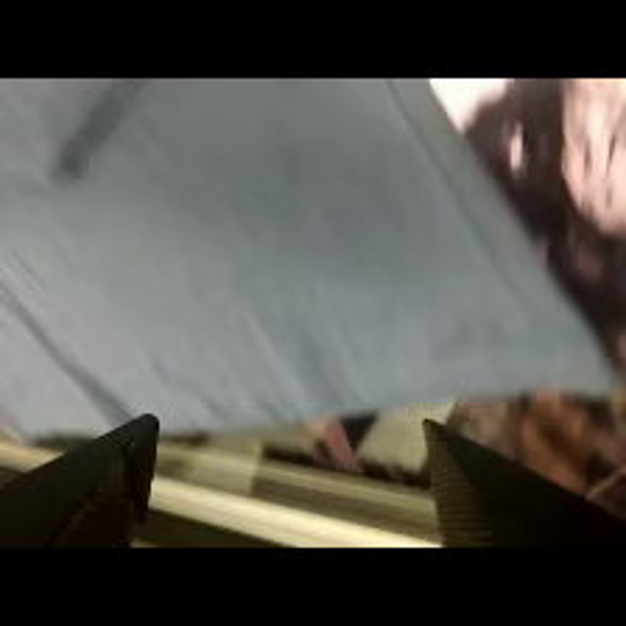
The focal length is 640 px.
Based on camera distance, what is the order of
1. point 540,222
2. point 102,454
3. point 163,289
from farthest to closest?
point 163,289 > point 540,222 > point 102,454

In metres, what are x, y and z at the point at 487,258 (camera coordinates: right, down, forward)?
(0.082, -0.034, 0.245)

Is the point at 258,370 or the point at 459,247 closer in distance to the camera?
the point at 459,247

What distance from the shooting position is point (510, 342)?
26.3cm

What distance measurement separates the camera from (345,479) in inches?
14.97

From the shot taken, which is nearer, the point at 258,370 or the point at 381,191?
the point at 381,191

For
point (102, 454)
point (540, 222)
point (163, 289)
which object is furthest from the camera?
point (163, 289)

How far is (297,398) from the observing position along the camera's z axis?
354mm

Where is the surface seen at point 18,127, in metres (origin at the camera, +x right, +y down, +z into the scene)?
(-0.130, -0.113, 0.330)

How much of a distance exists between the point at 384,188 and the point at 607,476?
0.160 m

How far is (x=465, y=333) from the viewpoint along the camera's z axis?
272 mm

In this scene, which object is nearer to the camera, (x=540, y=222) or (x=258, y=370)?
(x=540, y=222)

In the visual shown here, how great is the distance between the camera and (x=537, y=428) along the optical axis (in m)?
0.284

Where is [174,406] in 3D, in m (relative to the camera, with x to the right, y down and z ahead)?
(-0.065, 0.039, 0.425)

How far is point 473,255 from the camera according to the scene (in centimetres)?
24.8

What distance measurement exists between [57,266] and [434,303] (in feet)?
0.770

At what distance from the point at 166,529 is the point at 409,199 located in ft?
1.238

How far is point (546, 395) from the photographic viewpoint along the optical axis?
270 mm

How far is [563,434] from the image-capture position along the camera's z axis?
280 mm

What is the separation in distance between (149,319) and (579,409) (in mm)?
232

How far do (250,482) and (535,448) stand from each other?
20.5 centimetres

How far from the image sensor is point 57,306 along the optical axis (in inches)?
16.47

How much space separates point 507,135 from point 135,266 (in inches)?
8.21
